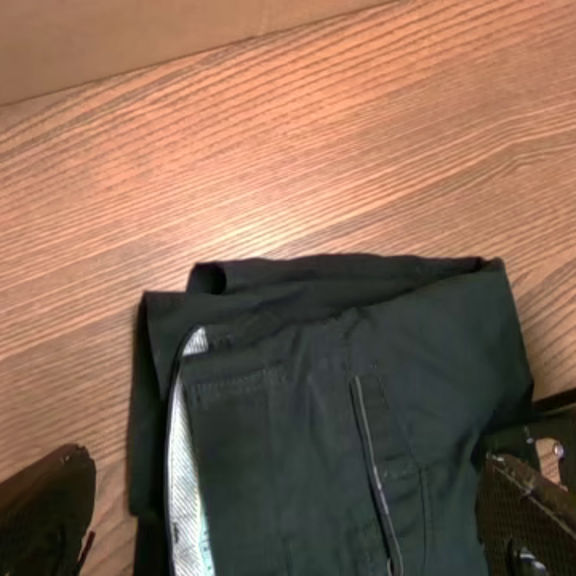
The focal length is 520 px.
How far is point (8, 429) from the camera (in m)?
0.322
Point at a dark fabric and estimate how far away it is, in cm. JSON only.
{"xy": [349, 384], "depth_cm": 35.3}
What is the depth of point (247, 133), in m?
0.392
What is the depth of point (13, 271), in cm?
34.0
